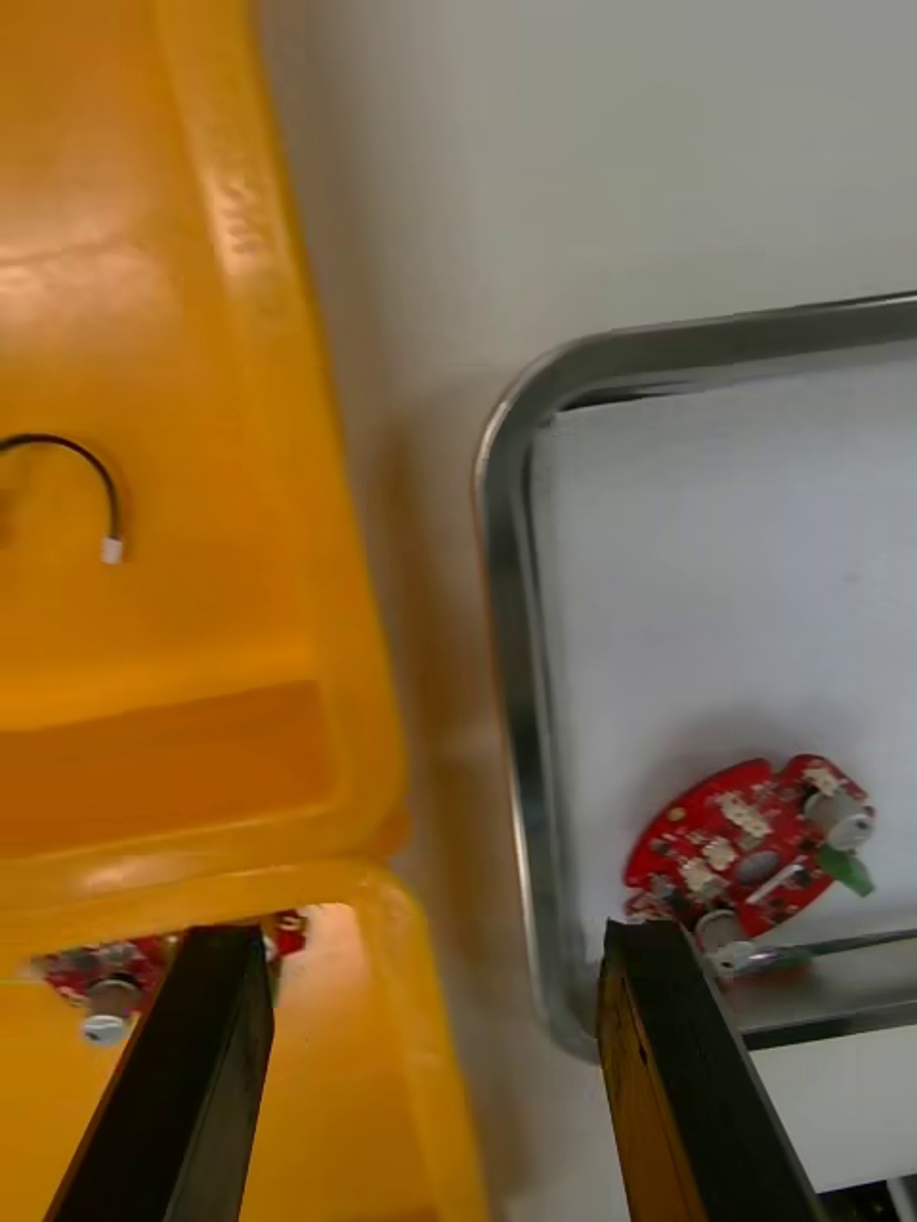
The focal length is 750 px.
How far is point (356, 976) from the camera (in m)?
0.28
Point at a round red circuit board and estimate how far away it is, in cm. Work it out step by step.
Position in the image: (753, 842)
Edge pixels: (643, 918), (851, 779)
Span in pixels = √((851 − 643)² + (918 − 779)²) = 250 px
Physical span ≈ 8.9 cm
Depth = focal length × physical span / span in pixels = 750 × 8.9 / 250 = 26.7 cm
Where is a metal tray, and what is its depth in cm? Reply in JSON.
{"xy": [820, 350], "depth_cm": 19.5}
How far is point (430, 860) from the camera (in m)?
0.27
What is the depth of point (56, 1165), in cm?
30.5
